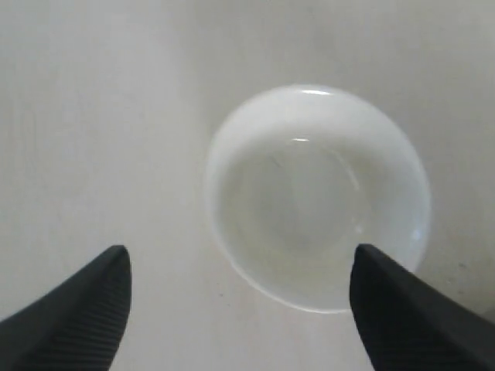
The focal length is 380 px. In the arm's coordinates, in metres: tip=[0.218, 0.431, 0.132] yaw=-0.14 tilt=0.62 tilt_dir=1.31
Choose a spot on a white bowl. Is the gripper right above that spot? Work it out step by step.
White bowl: pixel (317, 197)
Where the gripper would land: (223, 270)
Offset right in the picture ~ 0.064 m
Offset up in the picture ~ 0.050 m
Picture right, in the arm's axes = (cos(yaw), sin(yaw)) = (cos(-0.14), sin(-0.14)) = (0.990, -0.140)
Picture up, in the arm's axes = (-sin(yaw), cos(yaw)) = (0.140, 0.990)
Move = offset right * picture right + offset up * picture up = 0.064 * (0.990, -0.140) + 0.050 * (0.140, 0.990) = (0.070, 0.041) m
Target = tip + move = (0.218, 0.431) + (0.070, 0.041) = (0.288, 0.472) m
Length of the move = sqrt(0.070**2 + 0.041**2) = 0.081 m
Lined up (within 0.02 m)? 0.081 >= 0.02, so no
